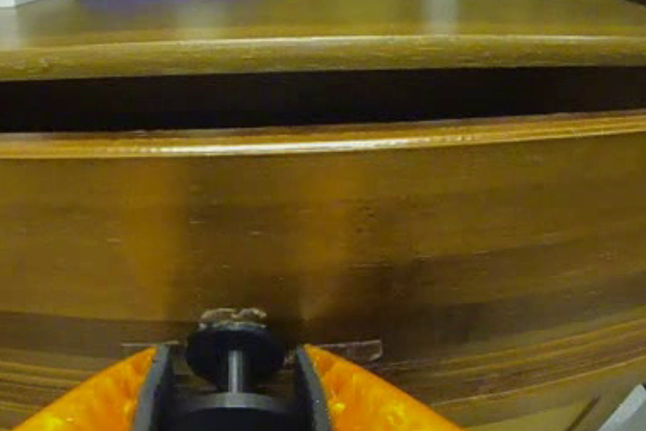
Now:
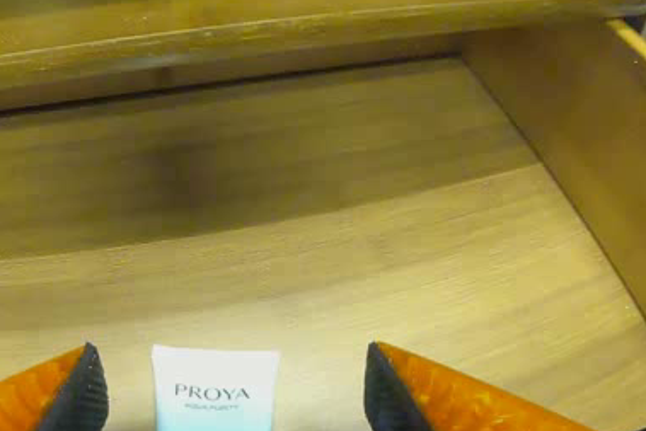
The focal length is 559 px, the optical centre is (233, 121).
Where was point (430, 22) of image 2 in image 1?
[571, 56]
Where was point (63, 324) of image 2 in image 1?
hidden
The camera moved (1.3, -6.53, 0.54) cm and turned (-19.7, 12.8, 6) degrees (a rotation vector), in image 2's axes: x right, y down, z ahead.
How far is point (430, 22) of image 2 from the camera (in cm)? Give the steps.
Same point in image 1: (571, 56)
Lens distortion: too large to triangulate
Depth ≈ 17.9 cm
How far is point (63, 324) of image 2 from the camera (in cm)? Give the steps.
Same point in image 1: hidden, so can't triangulate
Depth ≈ 22.1 cm
